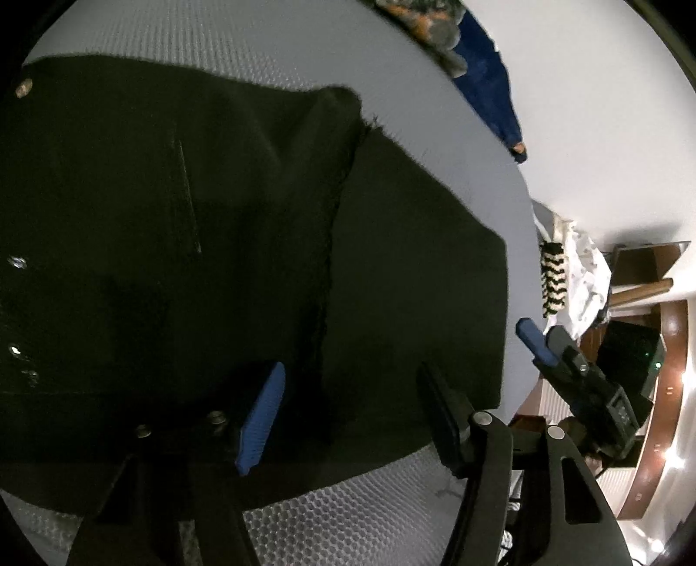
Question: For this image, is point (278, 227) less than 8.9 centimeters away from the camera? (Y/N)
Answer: N

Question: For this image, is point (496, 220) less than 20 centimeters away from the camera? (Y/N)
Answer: N

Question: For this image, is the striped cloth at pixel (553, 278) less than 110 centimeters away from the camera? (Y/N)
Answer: Y

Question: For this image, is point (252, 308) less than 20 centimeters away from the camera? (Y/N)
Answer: Y

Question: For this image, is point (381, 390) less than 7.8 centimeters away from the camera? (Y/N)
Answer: N

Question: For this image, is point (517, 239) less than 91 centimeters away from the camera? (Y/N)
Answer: Y

